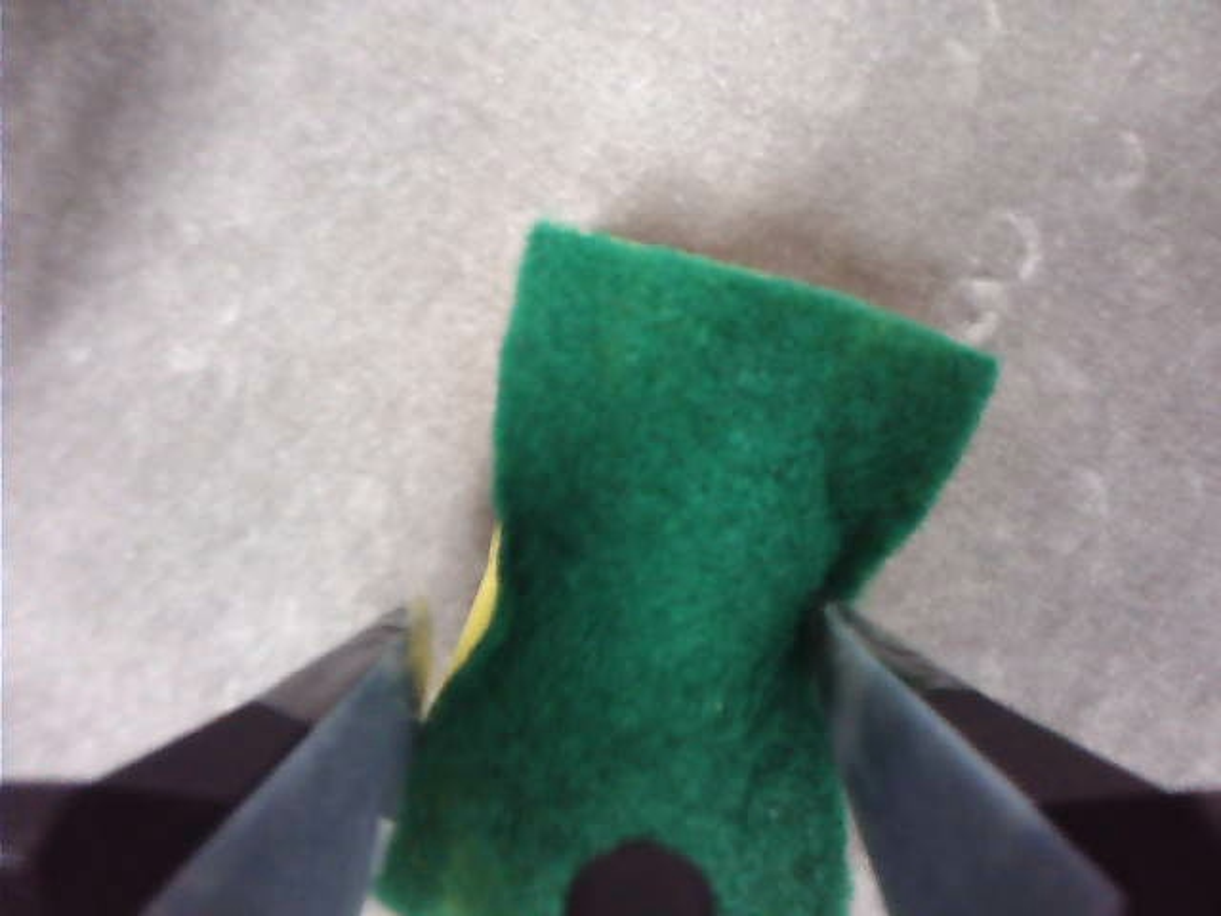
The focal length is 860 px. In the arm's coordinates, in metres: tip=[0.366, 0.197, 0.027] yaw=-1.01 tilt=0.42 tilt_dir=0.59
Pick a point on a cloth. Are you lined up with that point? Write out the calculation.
Cloth: at (706, 575)
Where the gripper would land: (624, 621)
Error right in the image ≈ 0.010 m
Error up in the image ≈ 0.009 m
Image right, in the arm's axes = (cos(yaw), sin(yaw)) = (cos(-1.01), sin(-1.01)) = (0.532, -0.847)
Image up, in the arm's axes = (-sin(yaw), cos(yaw)) = (0.847, 0.532)
Move = error right × image right + error up × image up = 0.010 × (0.532, -0.847) + 0.009 × (0.847, 0.532) = (0.013, -0.004) m
Goal = tip + move = (0.366, 0.197) + (0.013, -0.004) = (0.379, 0.193) m
Length of the move = √(0.013² + (-0.004)²) = 0.014 m
Lined up (within 0.02 m)? 0.014 < 0.02, so yes
